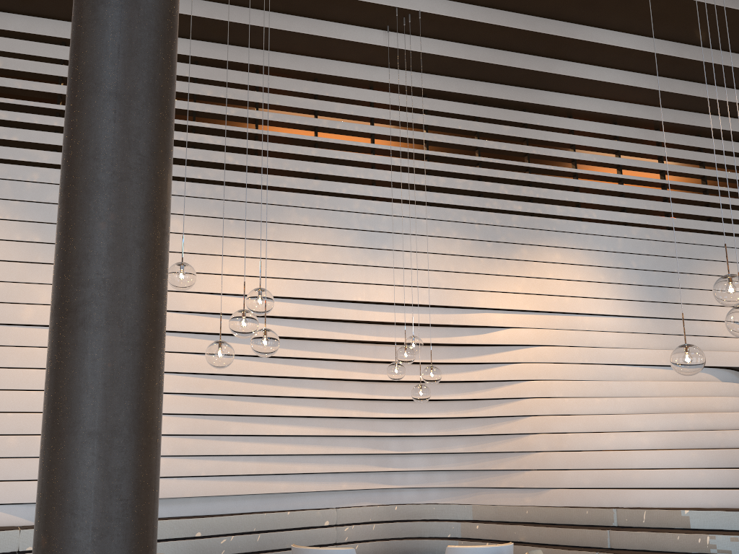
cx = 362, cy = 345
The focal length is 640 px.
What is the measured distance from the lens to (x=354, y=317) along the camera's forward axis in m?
6.11

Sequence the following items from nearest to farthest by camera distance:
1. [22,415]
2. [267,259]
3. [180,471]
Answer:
[22,415] < [180,471] < [267,259]

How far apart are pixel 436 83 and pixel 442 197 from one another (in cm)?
127

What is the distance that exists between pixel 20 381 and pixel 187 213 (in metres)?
2.01

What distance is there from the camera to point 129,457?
201cm

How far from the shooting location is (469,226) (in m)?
6.57

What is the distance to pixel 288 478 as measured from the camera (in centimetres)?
612

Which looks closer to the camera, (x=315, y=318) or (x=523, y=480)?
(x=315, y=318)

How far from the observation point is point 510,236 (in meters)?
6.68

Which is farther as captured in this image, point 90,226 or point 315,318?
point 315,318

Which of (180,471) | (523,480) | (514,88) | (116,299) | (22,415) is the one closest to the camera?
(116,299)

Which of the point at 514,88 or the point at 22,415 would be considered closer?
the point at 22,415

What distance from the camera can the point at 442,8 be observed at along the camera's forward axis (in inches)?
241

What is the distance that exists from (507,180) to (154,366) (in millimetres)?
5563

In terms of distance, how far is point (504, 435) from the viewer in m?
6.53

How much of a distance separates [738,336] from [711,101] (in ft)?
18.1

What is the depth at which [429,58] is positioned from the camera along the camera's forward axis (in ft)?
21.3

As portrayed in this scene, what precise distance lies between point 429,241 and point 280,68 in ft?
7.45

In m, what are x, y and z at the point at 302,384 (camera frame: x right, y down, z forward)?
(-0.57, 0.37, 6.08)

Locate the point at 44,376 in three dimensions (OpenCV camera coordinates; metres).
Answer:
(-2.61, 0.26, 5.23)

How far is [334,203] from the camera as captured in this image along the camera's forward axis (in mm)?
6203

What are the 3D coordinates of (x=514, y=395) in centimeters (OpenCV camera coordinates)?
(155, 51, 649)

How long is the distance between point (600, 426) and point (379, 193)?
3205 millimetres
